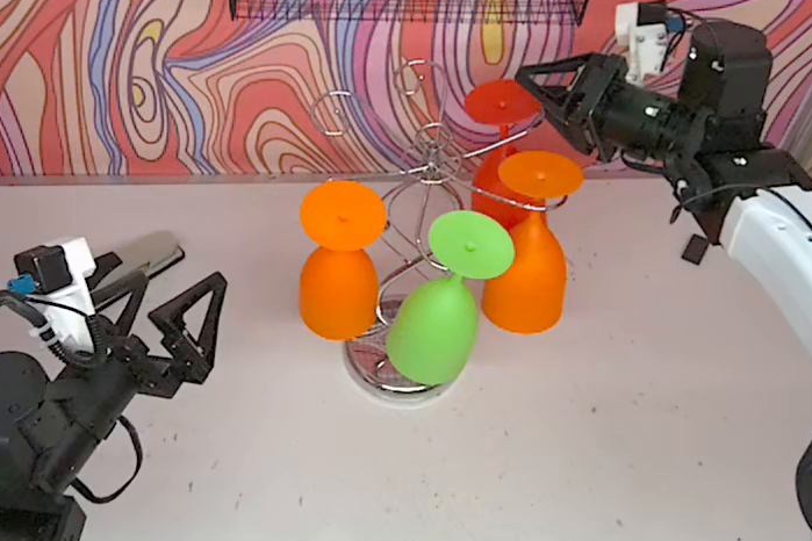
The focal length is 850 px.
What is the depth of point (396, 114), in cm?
120.9
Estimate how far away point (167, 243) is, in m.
1.141
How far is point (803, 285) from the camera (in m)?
0.586
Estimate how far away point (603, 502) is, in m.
0.928
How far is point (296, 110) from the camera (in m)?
1.193
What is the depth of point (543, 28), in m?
1.117
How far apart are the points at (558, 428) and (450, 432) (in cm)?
12.5
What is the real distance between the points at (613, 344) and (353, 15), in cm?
53.3
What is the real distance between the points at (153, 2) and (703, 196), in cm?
71.2
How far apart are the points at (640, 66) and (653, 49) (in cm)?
2.2
